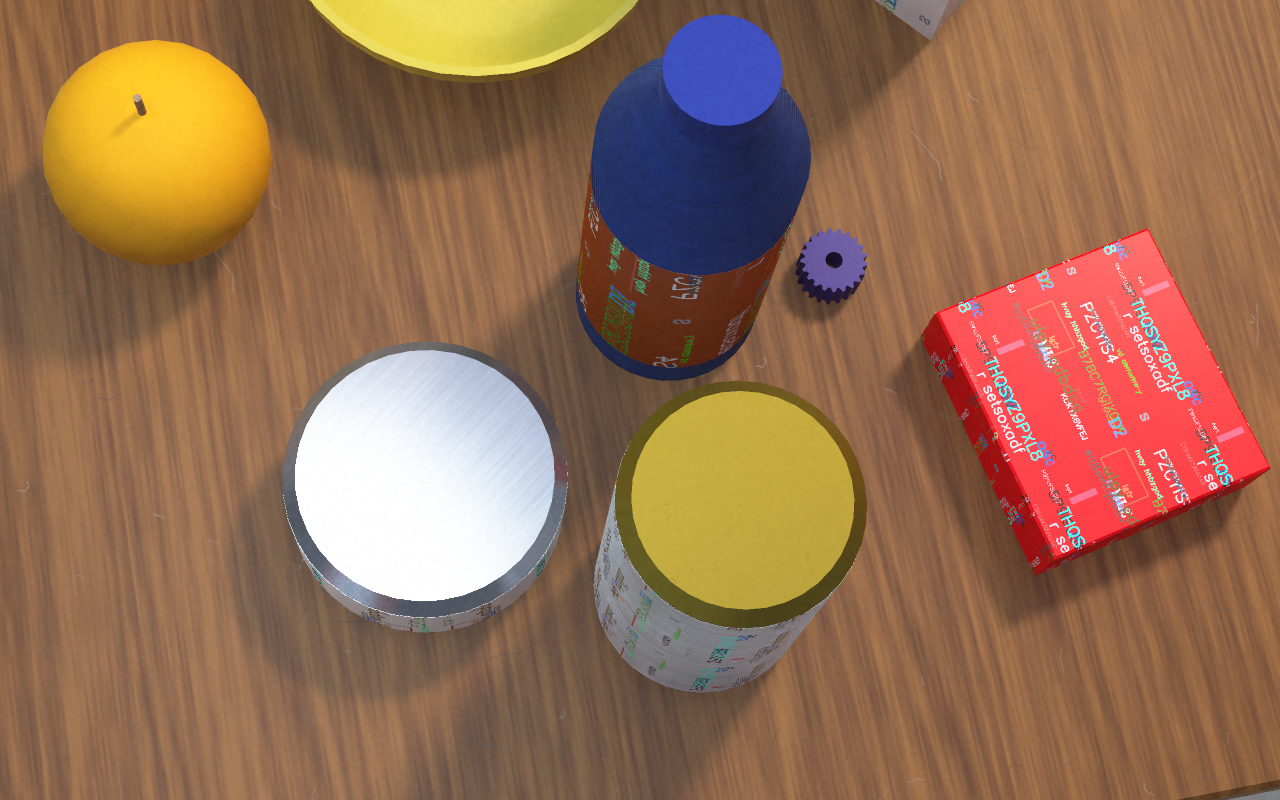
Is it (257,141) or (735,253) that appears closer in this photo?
(735,253)

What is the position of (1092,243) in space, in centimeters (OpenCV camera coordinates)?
(15.0, -5.2, 72.0)

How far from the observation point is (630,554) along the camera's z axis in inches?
22.03

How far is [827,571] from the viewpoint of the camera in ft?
1.832

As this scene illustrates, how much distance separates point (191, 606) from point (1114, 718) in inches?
11.32

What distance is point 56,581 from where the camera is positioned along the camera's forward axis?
2.185ft

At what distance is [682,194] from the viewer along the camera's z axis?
0.568m

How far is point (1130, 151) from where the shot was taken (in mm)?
730

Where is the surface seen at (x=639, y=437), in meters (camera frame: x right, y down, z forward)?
(0.000, 0.010, 0.567)

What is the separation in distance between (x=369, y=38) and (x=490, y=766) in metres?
0.235

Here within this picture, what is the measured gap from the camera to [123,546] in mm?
670

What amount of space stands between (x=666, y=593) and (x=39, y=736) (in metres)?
0.217

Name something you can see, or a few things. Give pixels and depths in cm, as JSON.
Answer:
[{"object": "bottle", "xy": [690, 201], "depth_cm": 56.9}, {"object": "can", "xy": [425, 486], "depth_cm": 64.6}]

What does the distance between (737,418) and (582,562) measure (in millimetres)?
128

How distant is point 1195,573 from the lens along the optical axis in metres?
0.691

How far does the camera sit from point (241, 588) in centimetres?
66.9

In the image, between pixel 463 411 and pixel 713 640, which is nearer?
pixel 713 640

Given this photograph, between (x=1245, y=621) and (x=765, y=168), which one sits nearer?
(x=765, y=168)
